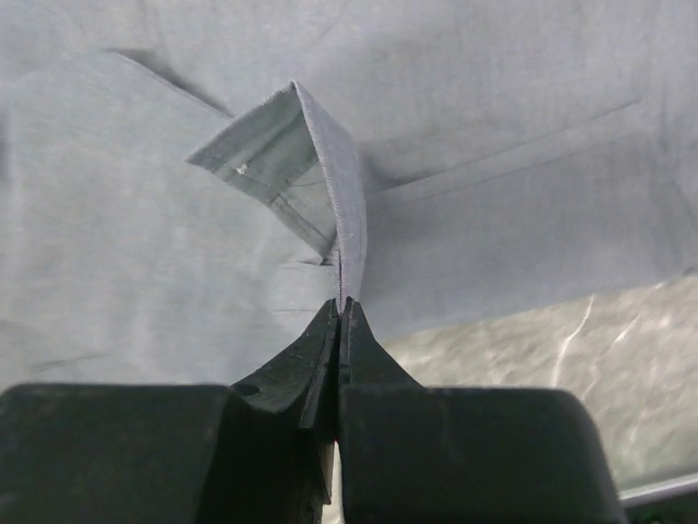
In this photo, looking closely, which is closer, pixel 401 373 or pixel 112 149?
pixel 401 373

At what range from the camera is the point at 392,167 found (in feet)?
0.847

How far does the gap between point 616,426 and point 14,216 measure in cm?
41.0

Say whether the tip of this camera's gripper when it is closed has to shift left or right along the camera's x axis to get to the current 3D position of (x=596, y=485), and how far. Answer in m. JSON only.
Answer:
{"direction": "right", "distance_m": 0.022}

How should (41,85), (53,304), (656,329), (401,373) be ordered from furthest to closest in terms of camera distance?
(656,329) → (53,304) → (41,85) → (401,373)

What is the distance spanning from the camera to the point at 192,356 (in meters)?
0.274

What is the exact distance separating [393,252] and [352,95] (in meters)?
0.097

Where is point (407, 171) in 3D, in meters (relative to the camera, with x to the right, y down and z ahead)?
(0.030, -0.053, 0.259)

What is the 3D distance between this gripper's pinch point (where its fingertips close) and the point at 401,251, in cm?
12.6

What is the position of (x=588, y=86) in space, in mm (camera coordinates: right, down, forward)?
(141, -105, 258)

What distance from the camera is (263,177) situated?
9.04 inches

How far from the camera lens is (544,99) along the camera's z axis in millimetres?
258

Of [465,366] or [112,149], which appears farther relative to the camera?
[465,366]

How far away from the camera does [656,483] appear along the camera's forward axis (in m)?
0.311

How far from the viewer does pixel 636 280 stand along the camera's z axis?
0.283m

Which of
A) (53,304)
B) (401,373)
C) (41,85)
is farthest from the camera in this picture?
(53,304)

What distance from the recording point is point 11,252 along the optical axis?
0.247 metres

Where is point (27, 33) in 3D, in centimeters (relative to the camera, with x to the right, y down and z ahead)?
(-18.1, -12.4, 23.2)

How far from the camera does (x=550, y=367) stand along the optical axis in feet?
0.954

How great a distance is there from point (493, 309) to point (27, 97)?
288 mm

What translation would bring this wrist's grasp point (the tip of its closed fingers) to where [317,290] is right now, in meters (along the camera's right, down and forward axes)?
(-0.019, 0.001, 0.115)

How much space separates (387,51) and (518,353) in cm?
20.9

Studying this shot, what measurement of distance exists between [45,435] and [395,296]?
0.811 feet

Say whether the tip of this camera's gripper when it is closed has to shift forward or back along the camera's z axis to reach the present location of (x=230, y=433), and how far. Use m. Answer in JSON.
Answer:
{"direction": "back", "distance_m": 0.114}

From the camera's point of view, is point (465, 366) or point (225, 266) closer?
point (225, 266)

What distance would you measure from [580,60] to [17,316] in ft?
1.224

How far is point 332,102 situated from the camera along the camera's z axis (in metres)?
0.250
